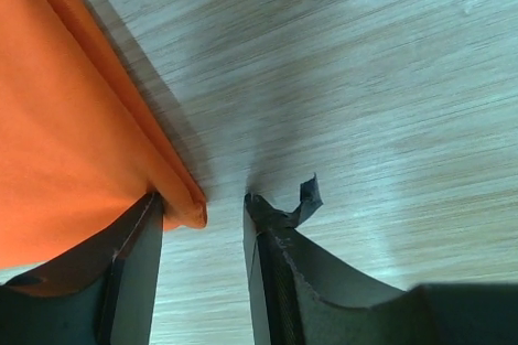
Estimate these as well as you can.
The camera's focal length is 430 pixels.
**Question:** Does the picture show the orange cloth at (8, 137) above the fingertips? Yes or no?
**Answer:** yes

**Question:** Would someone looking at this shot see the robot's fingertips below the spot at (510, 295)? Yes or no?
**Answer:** no

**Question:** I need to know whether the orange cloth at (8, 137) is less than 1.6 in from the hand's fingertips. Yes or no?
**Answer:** no

